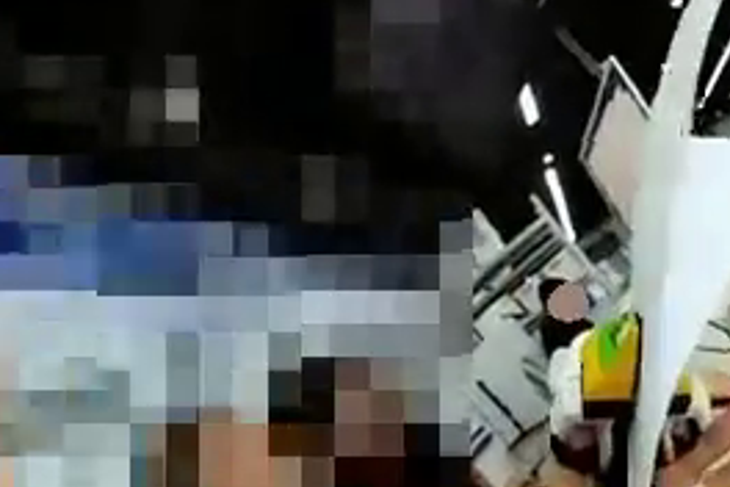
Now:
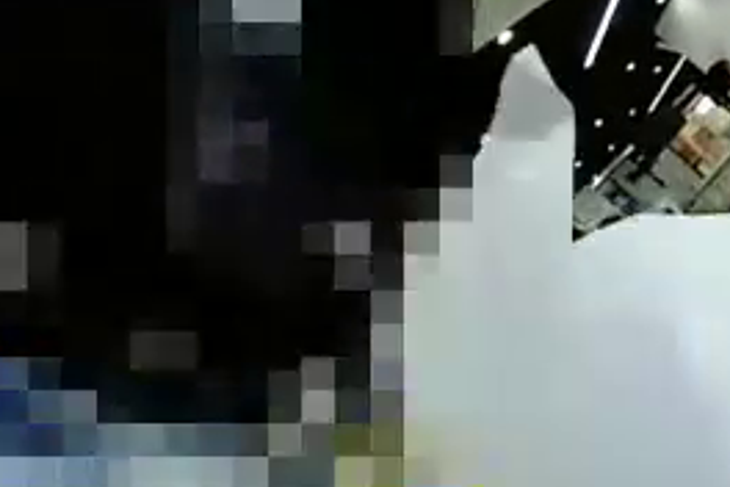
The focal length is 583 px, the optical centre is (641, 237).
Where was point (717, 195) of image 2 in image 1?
out of view
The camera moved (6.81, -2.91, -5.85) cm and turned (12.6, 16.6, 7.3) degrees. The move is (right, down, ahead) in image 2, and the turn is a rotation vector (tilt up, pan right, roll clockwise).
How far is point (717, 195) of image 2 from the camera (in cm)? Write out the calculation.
Match in image 1: out of view, so can't triangulate
Depth ~ 491.0 cm
